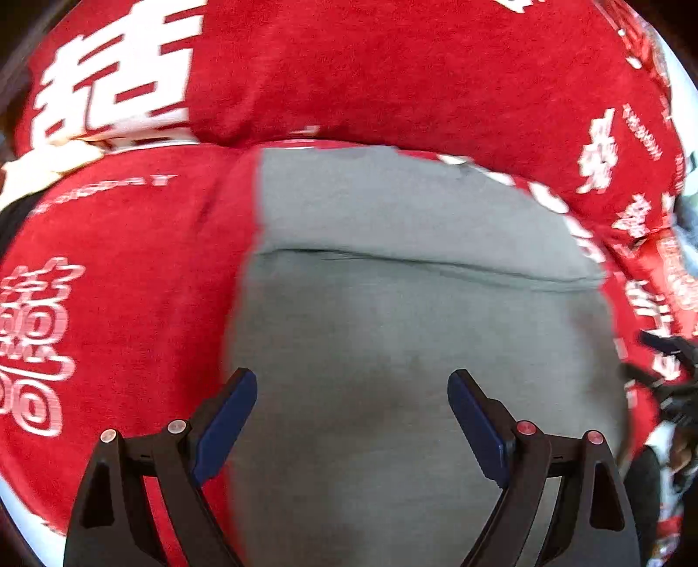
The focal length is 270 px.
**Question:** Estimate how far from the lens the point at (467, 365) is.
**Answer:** About 15.5 cm.

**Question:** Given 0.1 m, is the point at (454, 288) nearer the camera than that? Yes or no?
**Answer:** No.

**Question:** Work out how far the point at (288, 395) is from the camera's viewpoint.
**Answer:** About 13.3 cm.

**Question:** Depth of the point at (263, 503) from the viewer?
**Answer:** About 10.4 cm.

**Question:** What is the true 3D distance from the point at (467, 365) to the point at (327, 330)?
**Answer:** About 9.0 cm.

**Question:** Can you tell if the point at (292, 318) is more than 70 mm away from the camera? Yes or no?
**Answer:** Yes.

